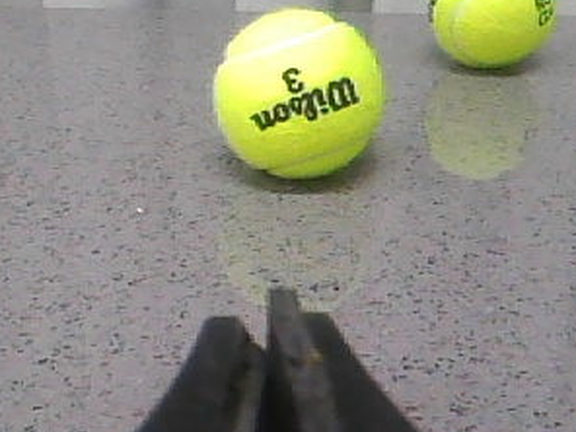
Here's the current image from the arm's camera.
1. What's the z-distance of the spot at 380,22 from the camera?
61.7 cm
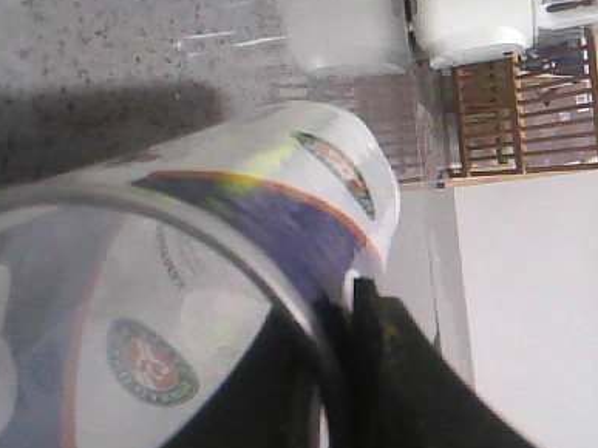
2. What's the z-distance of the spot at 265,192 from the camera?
14.5 cm
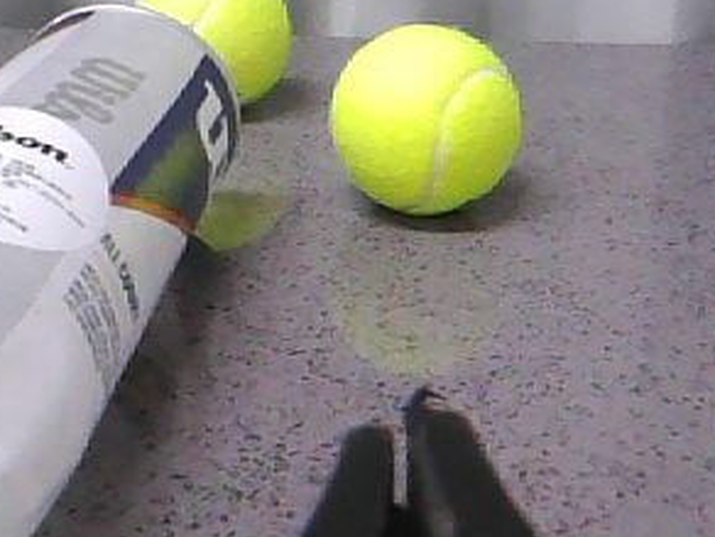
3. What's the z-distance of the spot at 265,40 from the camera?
50.8 cm
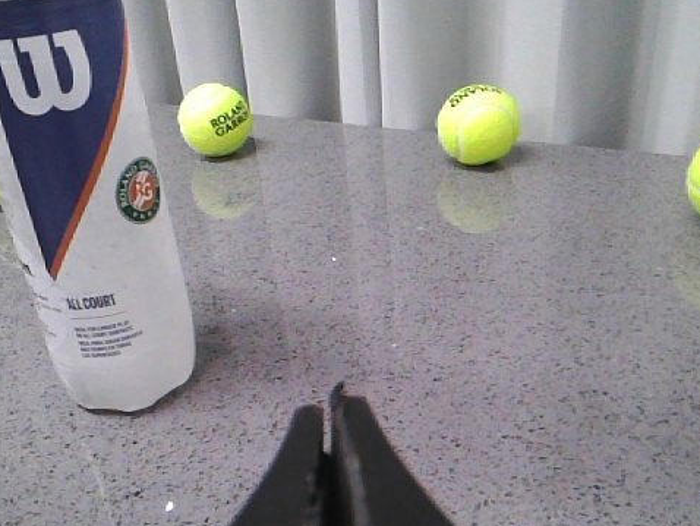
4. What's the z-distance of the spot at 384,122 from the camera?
73.0 cm
